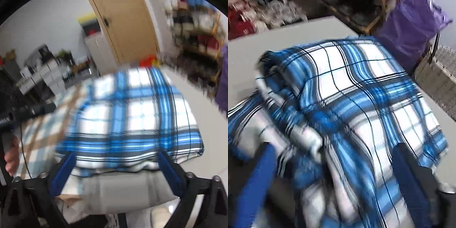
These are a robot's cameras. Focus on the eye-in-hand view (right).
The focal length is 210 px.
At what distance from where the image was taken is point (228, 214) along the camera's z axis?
0.06 meters

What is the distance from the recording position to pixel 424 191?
7.4cm

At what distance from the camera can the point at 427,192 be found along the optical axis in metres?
0.07

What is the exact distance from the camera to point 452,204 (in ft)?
0.21

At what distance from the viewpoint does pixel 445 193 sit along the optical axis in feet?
0.23
